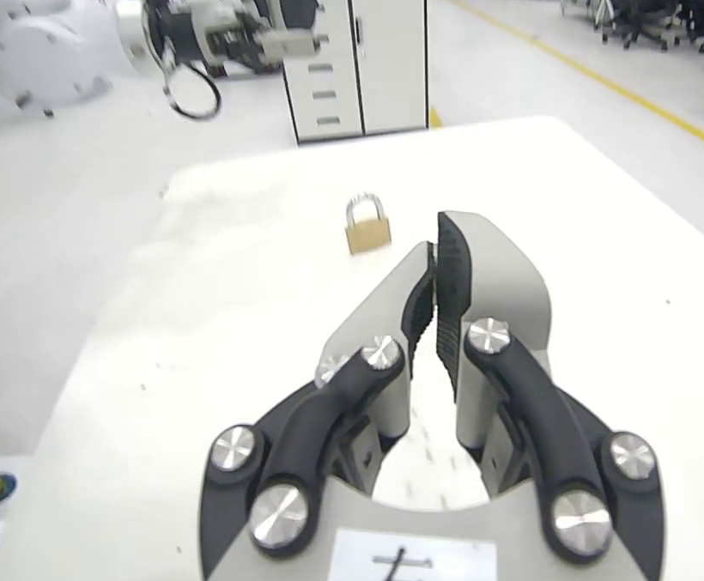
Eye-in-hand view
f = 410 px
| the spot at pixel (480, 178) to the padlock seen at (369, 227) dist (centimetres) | 18.7 |
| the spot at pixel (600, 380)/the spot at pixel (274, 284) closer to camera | spot at pixel (600, 380) |
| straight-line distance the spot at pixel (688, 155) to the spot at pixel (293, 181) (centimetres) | 224.9 |
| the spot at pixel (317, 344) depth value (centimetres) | 34.9 |
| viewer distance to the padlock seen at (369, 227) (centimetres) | 41.2 |
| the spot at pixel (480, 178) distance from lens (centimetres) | 49.7 |
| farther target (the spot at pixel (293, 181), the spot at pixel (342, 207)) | spot at pixel (293, 181) |
